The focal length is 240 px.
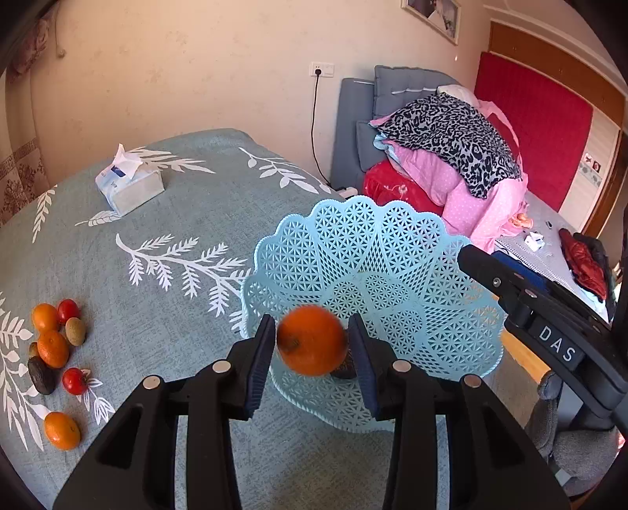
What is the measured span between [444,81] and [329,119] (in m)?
1.179

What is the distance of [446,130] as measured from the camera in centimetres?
103.1

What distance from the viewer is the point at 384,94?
1207 mm

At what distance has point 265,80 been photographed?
992 mm

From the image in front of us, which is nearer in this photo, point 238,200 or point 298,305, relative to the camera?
point 298,305

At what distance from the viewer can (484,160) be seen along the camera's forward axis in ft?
2.791

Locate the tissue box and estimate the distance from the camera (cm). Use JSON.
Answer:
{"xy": [130, 186], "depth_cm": 27.3}

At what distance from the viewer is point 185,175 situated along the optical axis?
37.0 cm

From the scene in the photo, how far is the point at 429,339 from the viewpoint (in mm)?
195

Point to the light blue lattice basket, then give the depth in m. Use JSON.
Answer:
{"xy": [353, 251], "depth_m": 0.253}

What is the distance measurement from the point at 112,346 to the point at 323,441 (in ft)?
0.674

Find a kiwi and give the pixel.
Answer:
[75,332]

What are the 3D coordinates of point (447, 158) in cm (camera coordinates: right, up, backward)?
(67.2, 49.5, -98.0)

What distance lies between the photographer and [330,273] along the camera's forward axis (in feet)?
0.805

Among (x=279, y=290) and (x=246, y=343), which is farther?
(x=279, y=290)

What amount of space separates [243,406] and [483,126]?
5.386 feet

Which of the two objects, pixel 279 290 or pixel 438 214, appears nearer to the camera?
pixel 279 290

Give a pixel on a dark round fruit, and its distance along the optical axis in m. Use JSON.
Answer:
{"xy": [344, 371], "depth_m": 0.164}

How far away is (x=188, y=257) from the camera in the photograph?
249mm

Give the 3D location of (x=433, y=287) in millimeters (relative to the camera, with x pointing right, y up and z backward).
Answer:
(125, -29, -222)

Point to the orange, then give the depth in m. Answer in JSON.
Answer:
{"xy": [312, 340], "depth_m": 0.106}

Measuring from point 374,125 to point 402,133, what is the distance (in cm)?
17.7

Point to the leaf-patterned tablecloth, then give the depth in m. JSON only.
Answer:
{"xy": [196, 220], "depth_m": 0.294}
